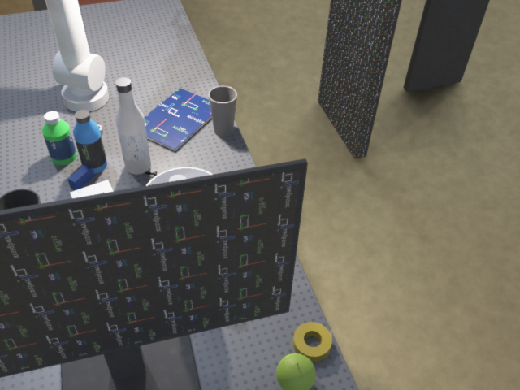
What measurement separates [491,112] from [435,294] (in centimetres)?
126.0

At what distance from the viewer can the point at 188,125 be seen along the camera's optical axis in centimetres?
137.2

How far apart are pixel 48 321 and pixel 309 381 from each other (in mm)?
414

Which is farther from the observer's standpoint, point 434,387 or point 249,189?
point 434,387

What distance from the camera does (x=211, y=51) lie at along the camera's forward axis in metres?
3.244

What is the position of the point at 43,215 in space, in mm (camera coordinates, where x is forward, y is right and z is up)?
(602, -235, -22)

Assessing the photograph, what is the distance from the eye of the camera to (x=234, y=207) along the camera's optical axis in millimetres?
677

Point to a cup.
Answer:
(223, 110)

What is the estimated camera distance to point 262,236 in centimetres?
73.4

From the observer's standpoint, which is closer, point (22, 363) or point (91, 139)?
point (22, 363)

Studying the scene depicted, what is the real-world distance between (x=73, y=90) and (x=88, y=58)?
0.331 feet

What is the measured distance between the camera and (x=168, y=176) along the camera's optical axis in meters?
1.215

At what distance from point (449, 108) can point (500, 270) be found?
1048mm

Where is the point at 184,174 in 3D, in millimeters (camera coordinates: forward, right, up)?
(1223, -165, 46)

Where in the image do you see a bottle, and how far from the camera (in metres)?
[132, 130], 1.173 metres

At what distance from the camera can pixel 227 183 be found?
64.3cm

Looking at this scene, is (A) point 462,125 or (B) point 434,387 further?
(A) point 462,125

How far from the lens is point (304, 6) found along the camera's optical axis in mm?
3639

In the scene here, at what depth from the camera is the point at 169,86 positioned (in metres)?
1.499
